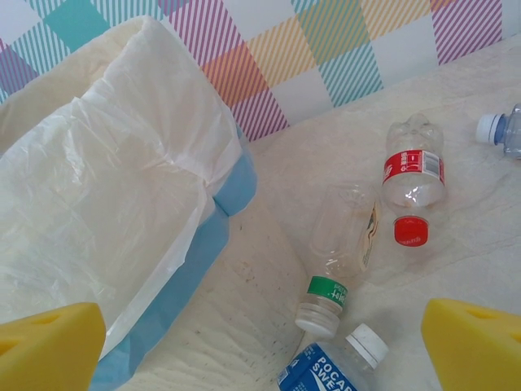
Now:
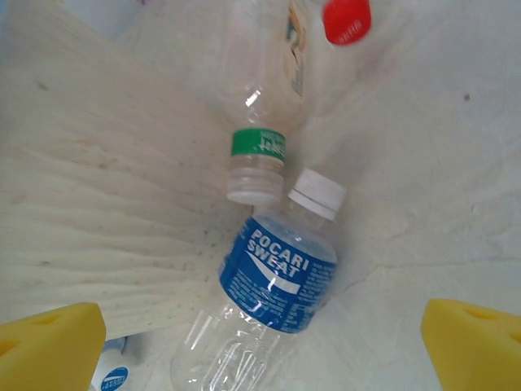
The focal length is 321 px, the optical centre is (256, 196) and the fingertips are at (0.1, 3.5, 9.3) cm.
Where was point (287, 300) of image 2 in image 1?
out of view
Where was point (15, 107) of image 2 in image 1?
[229, 238]
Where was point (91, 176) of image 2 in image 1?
[241, 285]
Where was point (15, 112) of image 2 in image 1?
[229, 240]
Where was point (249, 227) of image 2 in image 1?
[315, 352]
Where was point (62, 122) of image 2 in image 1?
[241, 249]
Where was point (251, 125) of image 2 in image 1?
[326, 275]
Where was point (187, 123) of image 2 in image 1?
[287, 260]
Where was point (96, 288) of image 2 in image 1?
[205, 359]
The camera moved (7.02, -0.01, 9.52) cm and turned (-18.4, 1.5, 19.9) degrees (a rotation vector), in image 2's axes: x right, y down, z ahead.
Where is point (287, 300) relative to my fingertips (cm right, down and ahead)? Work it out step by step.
Match in image 1: out of view, so can't triangulate
Depth by eye ~ 17.2 cm
Right of the camera = (x - centre x) * depth / focal length = (287 - 256) * 17.2 / 321 = 1.7 cm
Down from the camera = (y - centre y) * depth / focal length = (300 - 196) * 17.2 / 321 = 5.6 cm
From the fingertips = (right, down, depth) - fingertips = (1.7, 5.6, 17.2) - (0.1, 3.5, 9.3) = (1.6, 2.1, 7.9) cm
Between the fingers? no
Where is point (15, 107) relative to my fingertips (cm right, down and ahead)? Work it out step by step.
Match in image 1: (229, 238)
Lens distortion: small
Corrected for the turn = (229, 238) rotated by (18.4, -1.5, -19.9) degrees = (219, 144)
Disparity in x = 219 - 15 = 204 px
Pixels from centre = 219 - 256 = -37 px
Depth = (focal length * move right - pixels from centre * move ahead) / disparity = (321 * 7.02 - (-37) * 9.52) / 204 = (2253.42 - (-352.24)) / 204 = 2605.66 / 204 = 12.8 cm
Right of the camera ~ -9.8 cm
Down from the camera ~ -3.6 cm
From the fingertips = (right, down, depth) - fingertips = (-9.8, -3.6, 12.8) - (0.1, 3.5, 9.3) = (-9.9, -7.1, 3.5) cm
Between the fingers? no
